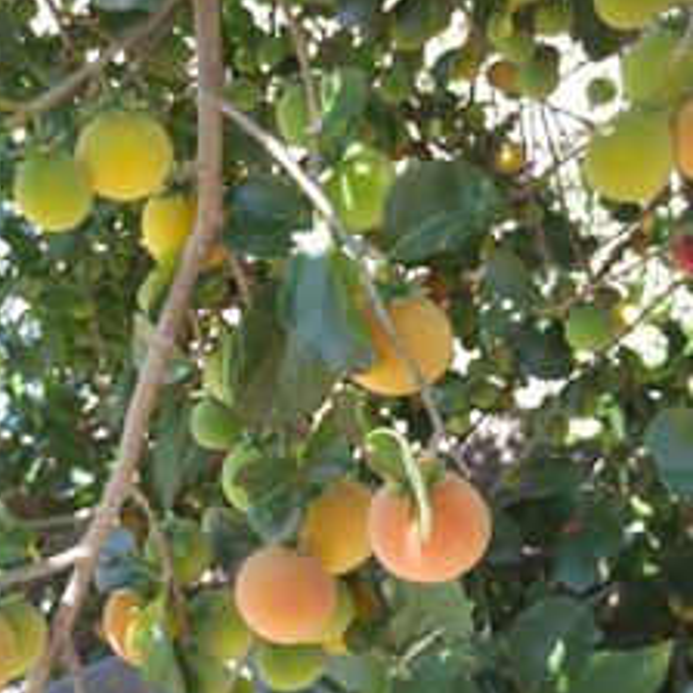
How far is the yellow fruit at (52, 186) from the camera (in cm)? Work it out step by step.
Endpoints: (53, 148), (53, 234)
Physical size: about 3.7 cm
Size in pixels = 234 - 148 = 86 px
Focal length: about 1510 px
Distance = focal length * physical size / size in pixels = 1510 * 3.7 / 86 = 65.0 cm
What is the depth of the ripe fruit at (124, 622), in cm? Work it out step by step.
Endpoints: (129, 589), (125, 662)
Physical size: about 4.1 cm
Size in pixels = sqrt((129 - 125)^2 + (662 - 589)^2) = 73 px
Distance = focal length * physical size / size in pixels = 1510 * 4.1 / 73 = 84.8 cm
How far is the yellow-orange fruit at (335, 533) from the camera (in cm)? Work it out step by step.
Endpoints: (341, 480), (341, 576)
Physical size: about 4.5 cm
Size in pixels = 576 - 480 = 96 px
Distance = focal length * physical size / size in pixels = 1510 * 4.5 / 96 = 70.8 cm
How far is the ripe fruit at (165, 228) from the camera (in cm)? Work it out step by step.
Endpoints: (165, 193), (165, 263)
Physical size: about 3.4 cm
Size in pixels = 263 - 193 = 70 px
Distance = focal length * physical size / size in pixels = 1510 * 3.4 / 70 = 73.3 cm
